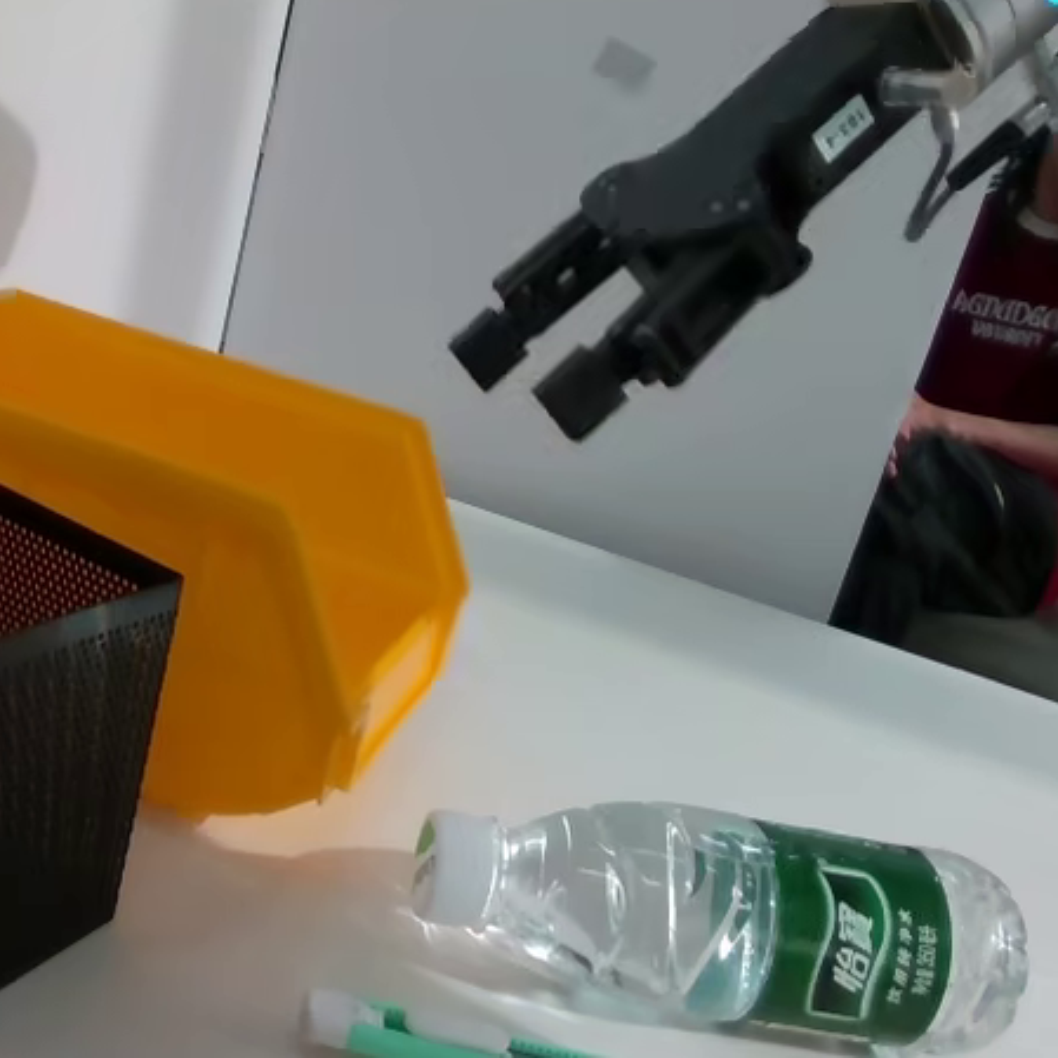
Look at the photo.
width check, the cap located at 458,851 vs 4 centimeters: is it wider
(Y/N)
N
